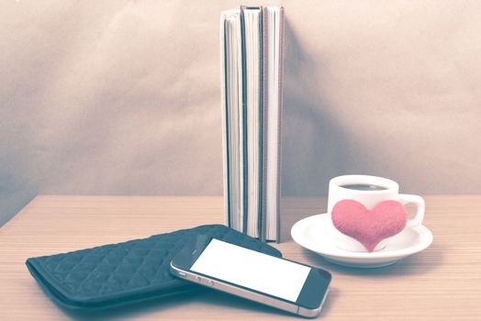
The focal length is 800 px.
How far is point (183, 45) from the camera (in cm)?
82.7
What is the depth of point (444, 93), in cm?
83.7
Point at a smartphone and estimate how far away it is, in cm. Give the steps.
Location: (253, 276)
Opposite edges: (176, 256), (325, 294)
Span in pixels = sqrt((325 - 176)^2 + (294 - 256)^2) = 154 px
Physical span: about 11.7 cm
Distance from the camera = focal length * physical span / span in pixels = 800 * 11.7 / 154 = 60.8 cm
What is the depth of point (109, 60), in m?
0.833
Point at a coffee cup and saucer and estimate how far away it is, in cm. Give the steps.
Location: (364, 223)
Opposite edges: (291, 230), (421, 221)
Span in pixels = sqrt((421 - 291)^2 + (230 - 221)^2) = 130 px
Physical span: about 10.8 cm
Distance from the camera = focal length * physical span / span in pixels = 800 * 10.8 / 130 = 66.5 cm
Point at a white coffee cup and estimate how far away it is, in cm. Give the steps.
Location: (369, 202)
Opposite edges: (328, 206), (422, 199)
Span in pixels = sqrt((422 - 328)^2 + (206 - 199)^2) = 94 px
Physical span: about 8.0 cm
Distance from the camera = focal length * physical span / span in pixels = 800 * 8.0 / 94 = 68.1 cm
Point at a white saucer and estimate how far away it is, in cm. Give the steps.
Location: (331, 252)
Opposite edges: (293, 237), (427, 247)
Span in pixels = sqrt((427 - 293)^2 + (247 - 237)^2) = 134 px
Physical span: about 11.5 cm
Distance from the camera = focal length * physical span / span in pixels = 800 * 11.5 / 134 = 68.7 cm
